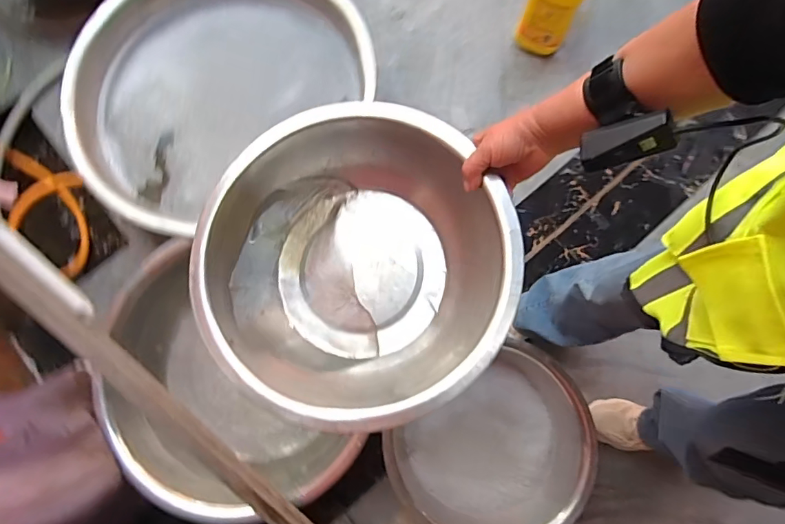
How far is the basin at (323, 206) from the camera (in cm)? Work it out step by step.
Endpoints: (189, 265), (523, 265)
Physical size ≈ 39.0 cm
Apparent size = 523 - 189 = 334 px
Focal length ≈ 460 px
Distance from the camera = focal length · physical size / apparent size = 460 · 39.0 / 334 = 53.7 cm
